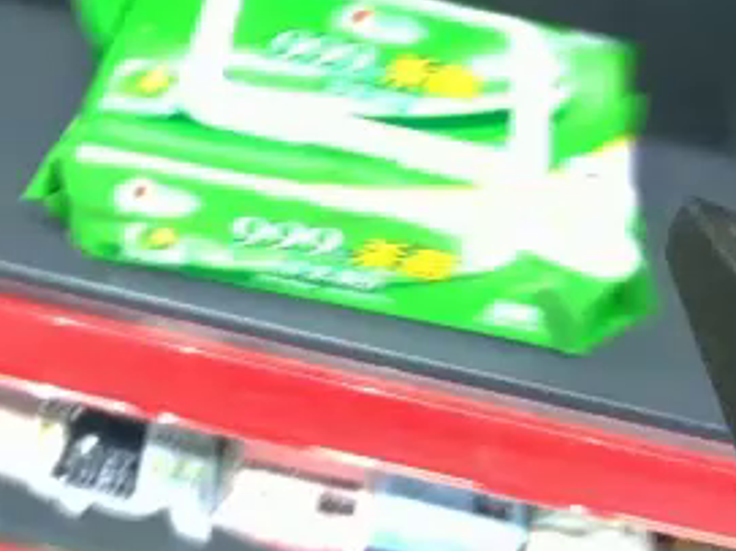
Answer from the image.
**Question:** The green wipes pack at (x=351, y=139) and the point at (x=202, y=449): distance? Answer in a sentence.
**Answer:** They're about 47.0 cm apart.

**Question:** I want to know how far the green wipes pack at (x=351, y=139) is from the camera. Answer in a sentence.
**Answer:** I'd say 27.4 cm.

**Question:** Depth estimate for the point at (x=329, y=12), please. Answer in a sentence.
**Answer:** It's roughly 29.8 cm from the lens.

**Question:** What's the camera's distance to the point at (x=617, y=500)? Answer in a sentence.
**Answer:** The camera is 33.3 cm from the point at (x=617, y=500).

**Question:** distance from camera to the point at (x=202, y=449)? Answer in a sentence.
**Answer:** Its depth is about 69.1 cm.

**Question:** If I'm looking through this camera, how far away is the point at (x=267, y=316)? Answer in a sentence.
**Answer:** The camera is 30.9 cm from the point at (x=267, y=316).

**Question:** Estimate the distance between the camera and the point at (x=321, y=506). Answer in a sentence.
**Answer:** The point at (x=321, y=506) sits about 68.4 cm away.

